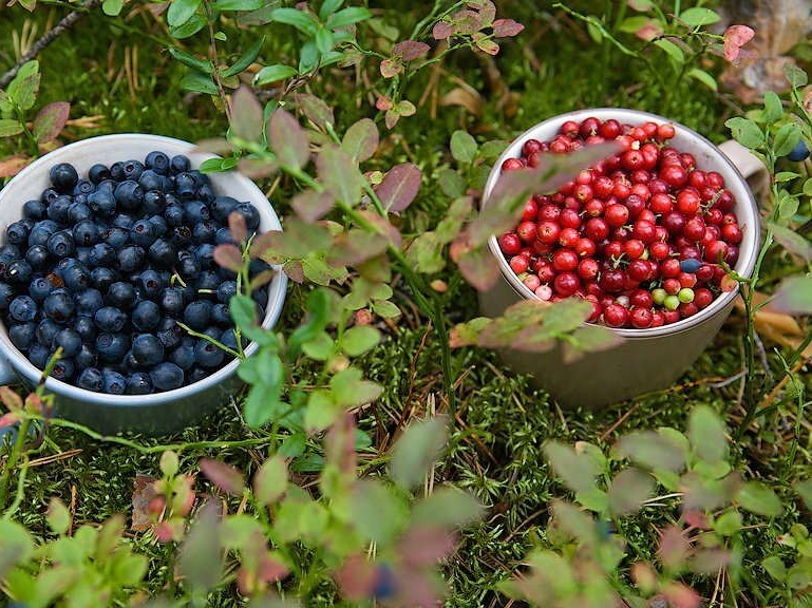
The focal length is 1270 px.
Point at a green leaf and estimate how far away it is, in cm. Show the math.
Position in the image: (417, 451)
Opposite edges: (398, 482), (438, 417)
Size in the image = sqrt((438 - 398)**2 + (482 - 417)**2) = 76 px
Real size ~ 2.0 cm
Distance = focal length * real size / size in the image = 1270 * 2.0 / 76 = 33.4 cm
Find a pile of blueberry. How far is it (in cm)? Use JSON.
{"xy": [124, 277], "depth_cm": 42.8}
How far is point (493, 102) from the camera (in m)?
0.545
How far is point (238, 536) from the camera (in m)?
0.338
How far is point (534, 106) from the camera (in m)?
0.539
